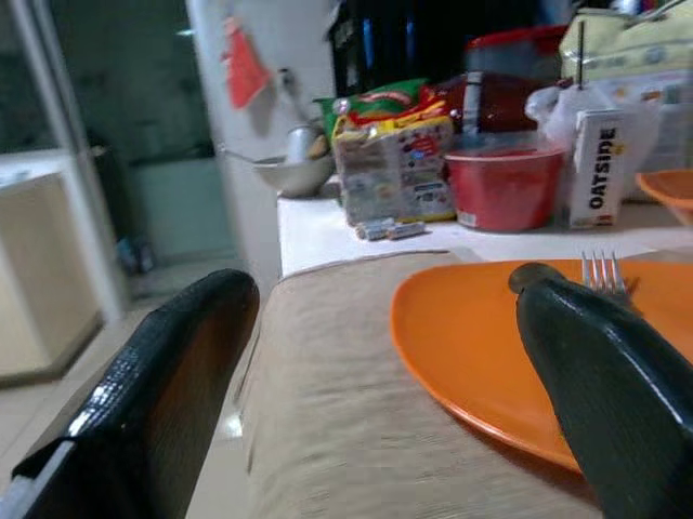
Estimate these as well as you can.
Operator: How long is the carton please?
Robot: About 11.4 centimetres
